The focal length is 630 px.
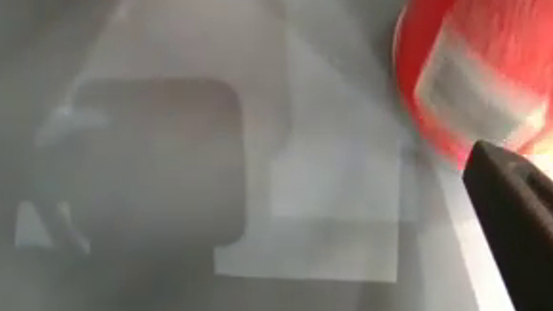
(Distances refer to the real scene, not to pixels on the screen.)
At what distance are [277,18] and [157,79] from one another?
37mm

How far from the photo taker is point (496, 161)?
12.3 cm

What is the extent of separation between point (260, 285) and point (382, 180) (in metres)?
0.04

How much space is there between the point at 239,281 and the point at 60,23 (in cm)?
9.2

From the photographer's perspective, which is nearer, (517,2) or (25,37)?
(517,2)

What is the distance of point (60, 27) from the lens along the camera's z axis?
0.18 metres

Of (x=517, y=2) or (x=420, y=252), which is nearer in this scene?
(x=517, y=2)

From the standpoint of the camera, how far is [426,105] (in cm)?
15.3

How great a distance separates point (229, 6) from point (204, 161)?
1.77 inches

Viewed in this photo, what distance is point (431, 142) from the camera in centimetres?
16.5

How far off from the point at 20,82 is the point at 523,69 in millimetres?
131

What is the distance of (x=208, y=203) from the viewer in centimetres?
16.6

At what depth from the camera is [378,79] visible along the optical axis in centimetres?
17.2

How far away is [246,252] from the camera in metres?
0.16

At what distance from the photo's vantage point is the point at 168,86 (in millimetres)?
173

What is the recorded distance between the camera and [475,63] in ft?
0.41

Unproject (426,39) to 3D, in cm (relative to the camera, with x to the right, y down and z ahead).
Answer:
(3.1, -2.4, 13.9)

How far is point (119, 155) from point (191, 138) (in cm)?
2.1

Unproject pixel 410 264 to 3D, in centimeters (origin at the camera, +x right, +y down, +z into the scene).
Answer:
(3.3, 2.7, 16.0)

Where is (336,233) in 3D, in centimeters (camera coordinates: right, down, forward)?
(1.5, 2.0, 16.3)
